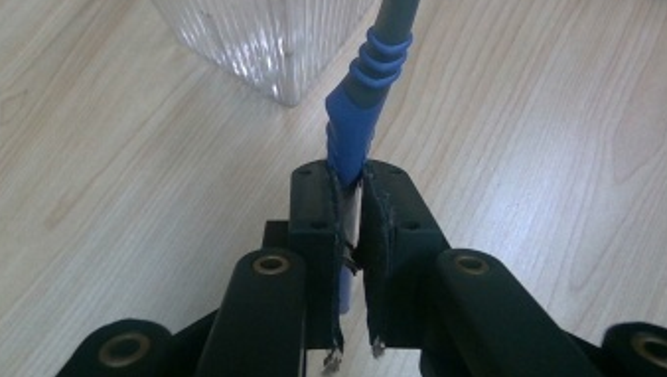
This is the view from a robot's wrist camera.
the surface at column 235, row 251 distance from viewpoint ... 19.7cm
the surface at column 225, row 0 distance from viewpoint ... 15.0cm
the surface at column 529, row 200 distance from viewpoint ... 21.0cm
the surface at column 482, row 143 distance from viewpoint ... 21.6cm
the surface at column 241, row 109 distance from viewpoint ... 21.6cm
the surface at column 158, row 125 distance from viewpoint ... 21.2cm
